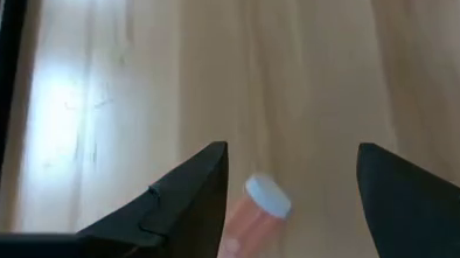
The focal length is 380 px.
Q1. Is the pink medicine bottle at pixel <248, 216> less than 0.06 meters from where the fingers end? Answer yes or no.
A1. no

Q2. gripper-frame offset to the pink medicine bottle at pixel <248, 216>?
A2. left 0.020 meters / down 0.082 meters / forward 0.080 meters

